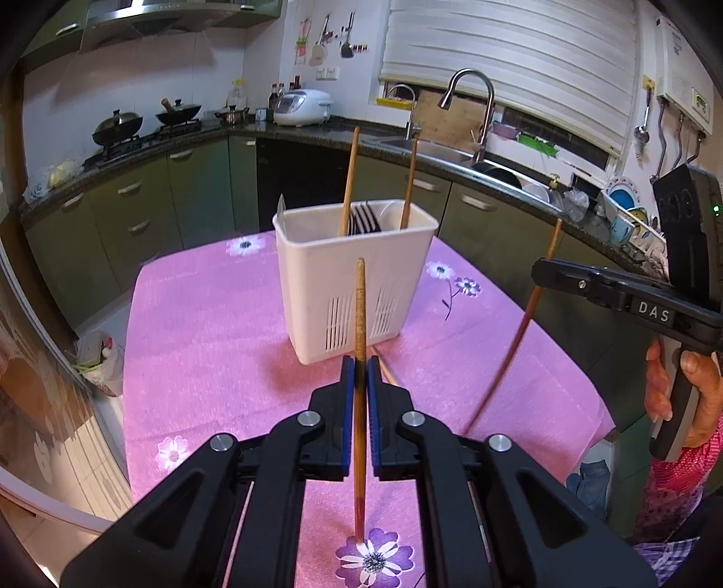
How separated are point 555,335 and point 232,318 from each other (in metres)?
1.018

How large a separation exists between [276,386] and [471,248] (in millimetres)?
823

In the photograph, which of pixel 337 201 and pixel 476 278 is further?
pixel 337 201

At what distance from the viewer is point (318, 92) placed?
1191mm

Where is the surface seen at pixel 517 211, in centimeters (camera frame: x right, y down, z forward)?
(49.2, -26.4, 73.7)

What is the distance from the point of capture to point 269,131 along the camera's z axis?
1137 millimetres

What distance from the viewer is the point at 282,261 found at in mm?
227

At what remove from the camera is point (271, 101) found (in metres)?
1.427

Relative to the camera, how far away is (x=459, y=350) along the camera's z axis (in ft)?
1.120

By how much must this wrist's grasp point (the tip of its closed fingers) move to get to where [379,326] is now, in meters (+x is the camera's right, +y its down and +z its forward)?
(0.023, -0.001, 0.179)

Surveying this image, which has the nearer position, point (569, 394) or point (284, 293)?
point (284, 293)

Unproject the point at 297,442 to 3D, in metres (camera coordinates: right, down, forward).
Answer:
(-0.017, 0.041, 0.069)

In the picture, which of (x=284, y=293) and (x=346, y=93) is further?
(x=346, y=93)

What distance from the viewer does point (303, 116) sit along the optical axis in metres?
1.185

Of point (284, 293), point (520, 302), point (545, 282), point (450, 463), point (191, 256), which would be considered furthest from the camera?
point (520, 302)

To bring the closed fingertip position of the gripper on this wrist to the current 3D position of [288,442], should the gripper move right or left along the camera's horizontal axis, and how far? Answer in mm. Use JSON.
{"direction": "left", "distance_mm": 20}

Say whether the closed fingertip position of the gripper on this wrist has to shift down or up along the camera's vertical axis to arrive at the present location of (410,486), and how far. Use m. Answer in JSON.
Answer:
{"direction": "down", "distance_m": 0.138}

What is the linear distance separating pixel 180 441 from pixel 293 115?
1434 mm

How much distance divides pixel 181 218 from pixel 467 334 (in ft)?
5.200

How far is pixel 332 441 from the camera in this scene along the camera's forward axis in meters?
0.074

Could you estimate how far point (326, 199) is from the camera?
115.7cm

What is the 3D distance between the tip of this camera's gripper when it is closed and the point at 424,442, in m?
0.065

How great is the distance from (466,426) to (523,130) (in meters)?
1.436

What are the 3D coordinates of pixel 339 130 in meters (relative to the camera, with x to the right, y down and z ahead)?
(-0.096, -0.821, 1.199)

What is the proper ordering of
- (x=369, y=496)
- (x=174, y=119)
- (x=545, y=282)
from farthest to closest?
(x=174, y=119) → (x=369, y=496) → (x=545, y=282)

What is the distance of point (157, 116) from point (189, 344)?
65.18 inches

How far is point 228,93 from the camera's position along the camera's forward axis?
1.521m
